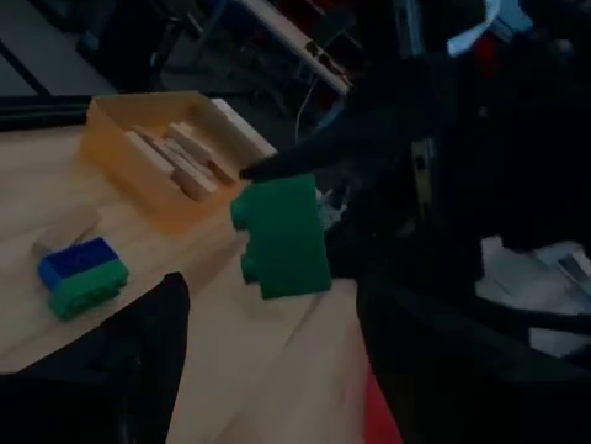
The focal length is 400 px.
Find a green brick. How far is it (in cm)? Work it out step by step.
Location: (275, 209)
Edges: (270, 181), (289, 295)
Size in pixels = √((289 − 270)² + (295 − 181)²) = 116 px
Physical size ≈ 3.2 cm
Distance from the camera = focal length × physical size / size in pixels = 400 × 3.2 / 116 = 11.0 cm
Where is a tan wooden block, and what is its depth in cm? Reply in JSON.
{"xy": [80, 220], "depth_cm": 39.9}
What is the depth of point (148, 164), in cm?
45.3
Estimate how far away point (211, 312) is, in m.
0.437
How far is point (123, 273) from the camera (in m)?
0.362
